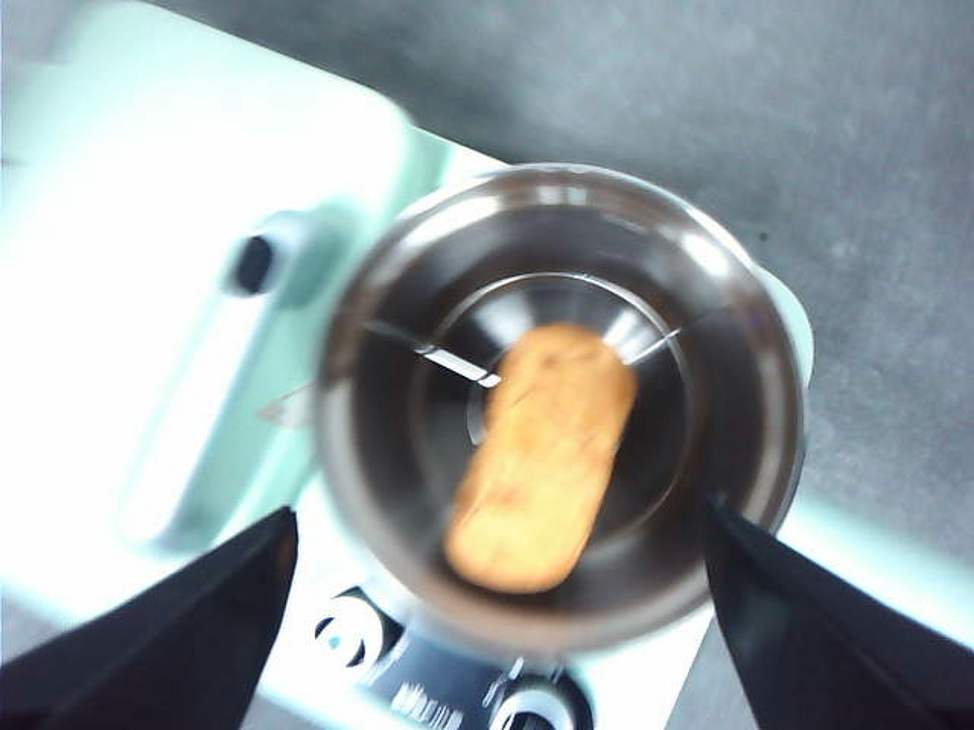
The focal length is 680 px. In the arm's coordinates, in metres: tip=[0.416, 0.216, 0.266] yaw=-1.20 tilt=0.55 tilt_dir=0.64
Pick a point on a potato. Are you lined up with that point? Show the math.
Potato: pixel (545, 458)
Where the gripper would land: (546, 504)
Gap right in the image: about -0.001 m
Gap up in the image: about 0.014 m
Image right, in the arm's axes = (cos(yaw), sin(yaw)) = (cos(-1.20), sin(-1.20)) = (0.362, -0.932)
Image up, in the arm's axes = (-sin(yaw), cos(yaw)) = (0.932, 0.362)
Move = gap right * image right + gap up * image up = -0.001 * (0.362, -0.932) + 0.014 * (0.932, 0.362) = (0.013, 0.006) m
Target = tip + move = (0.416, 0.216) + (0.013, 0.006) = (0.429, 0.222) m
Distance to move = sqrt(0.013^2 + 0.006^2) = 0.014 m
Lined up (within 0.02 m)? 0.014 < 0.02, so yes
